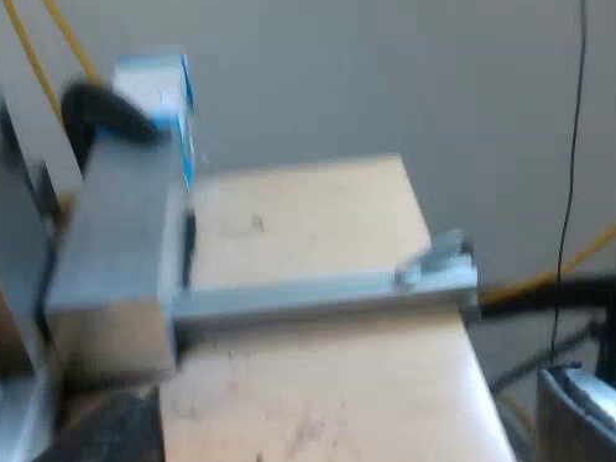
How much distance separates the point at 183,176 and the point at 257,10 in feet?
1.875

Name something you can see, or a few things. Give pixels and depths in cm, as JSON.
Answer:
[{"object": "metal bar", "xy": [318, 292], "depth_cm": 60.4}]

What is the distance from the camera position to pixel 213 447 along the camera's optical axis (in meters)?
0.507

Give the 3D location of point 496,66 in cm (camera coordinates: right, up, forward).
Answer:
(32.5, 28.4, 131.5)

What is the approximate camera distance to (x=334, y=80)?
131.1cm

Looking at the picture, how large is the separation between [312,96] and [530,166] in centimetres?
43.6

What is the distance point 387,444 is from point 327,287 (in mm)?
152

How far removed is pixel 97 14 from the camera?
1.226 m

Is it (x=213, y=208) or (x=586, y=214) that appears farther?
(x=586, y=214)

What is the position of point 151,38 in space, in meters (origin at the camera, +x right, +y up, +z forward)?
(-0.253, 0.311, 1.254)

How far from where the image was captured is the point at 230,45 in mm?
1266

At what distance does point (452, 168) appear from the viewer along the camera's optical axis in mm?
1415

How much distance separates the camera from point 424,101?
1342mm

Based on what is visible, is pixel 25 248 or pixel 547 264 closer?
pixel 25 248

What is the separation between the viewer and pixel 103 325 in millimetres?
541

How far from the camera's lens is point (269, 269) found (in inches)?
26.58

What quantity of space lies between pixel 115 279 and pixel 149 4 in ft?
2.573

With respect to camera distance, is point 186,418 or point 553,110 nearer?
point 186,418
